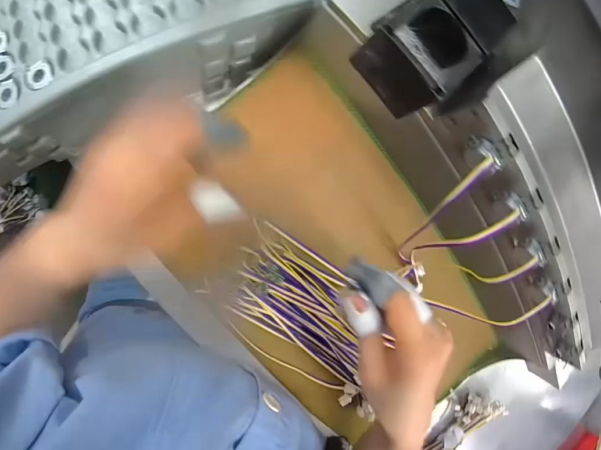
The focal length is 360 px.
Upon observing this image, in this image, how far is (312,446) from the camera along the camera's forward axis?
25.1 cm

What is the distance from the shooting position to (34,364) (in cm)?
16.4

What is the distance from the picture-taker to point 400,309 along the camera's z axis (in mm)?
205

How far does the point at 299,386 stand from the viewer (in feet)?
1.228

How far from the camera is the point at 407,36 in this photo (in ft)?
0.768

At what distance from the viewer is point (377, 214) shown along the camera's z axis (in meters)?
0.371

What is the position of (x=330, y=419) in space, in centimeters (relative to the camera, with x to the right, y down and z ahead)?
(4.8, 23.9, 39.5)

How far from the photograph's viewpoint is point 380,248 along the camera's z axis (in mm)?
379

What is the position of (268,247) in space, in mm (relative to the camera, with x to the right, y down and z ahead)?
(-30, 21, 341)

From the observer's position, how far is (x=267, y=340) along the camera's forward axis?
0.354m

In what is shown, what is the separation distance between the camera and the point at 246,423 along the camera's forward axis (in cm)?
20.6
